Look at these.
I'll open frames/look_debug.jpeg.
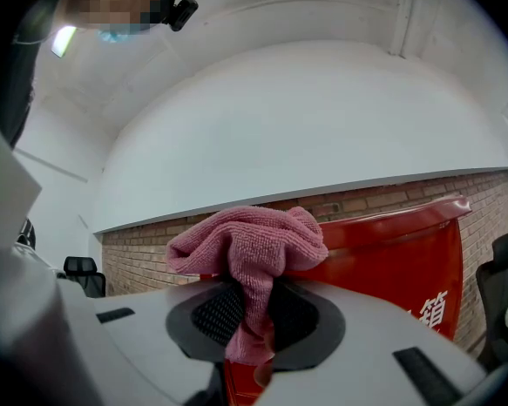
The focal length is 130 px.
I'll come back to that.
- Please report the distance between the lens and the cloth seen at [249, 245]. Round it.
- Maybe 7 cm.
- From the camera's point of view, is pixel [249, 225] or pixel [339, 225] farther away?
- Pixel [339, 225] is further away.
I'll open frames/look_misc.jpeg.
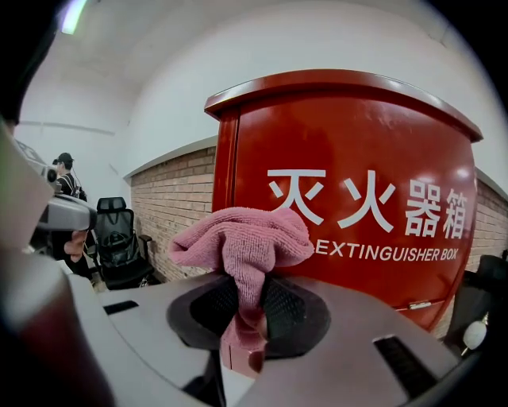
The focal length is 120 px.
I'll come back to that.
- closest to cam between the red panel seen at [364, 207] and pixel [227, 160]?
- The red panel seen at [364, 207].
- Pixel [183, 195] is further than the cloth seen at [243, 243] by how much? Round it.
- Pixel [183, 195] is 71 cm farther back.
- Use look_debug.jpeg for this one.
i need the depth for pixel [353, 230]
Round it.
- It's roughly 9 cm from the lens.
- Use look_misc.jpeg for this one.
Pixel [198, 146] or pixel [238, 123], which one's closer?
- The closer one is pixel [238, 123].
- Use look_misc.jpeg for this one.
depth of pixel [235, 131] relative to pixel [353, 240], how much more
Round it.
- About 4 cm.
